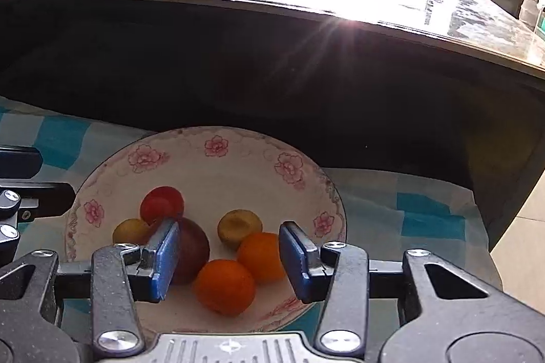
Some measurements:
Q1. What's the distance from my viewpoint to the dark coffee table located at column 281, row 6? (Unit: centimeters)
A1. Along the camera's viewing axis, the dark coffee table is 22 cm out.

Q2. What's the distance from my viewpoint to the oranges? (Unit: centimeters)
A2. Along the camera's viewing axis, the oranges are 19 cm out.

Q3. What's the distance from my viewpoint to the plate? (Unit: centimeters)
A3. Along the camera's viewing axis, the plate is 30 cm out.

Q4. So how far is the plate located at column 230, row 137 from the dark coffee table? (Unit: centimeters)
A4. The segment joining the plate and the dark coffee table has a length of 11 cm.

Q5. Find the true width of one of the oranges. (Unit: centimeters)
A5. The physical width of one of the oranges comes out to 3 cm.

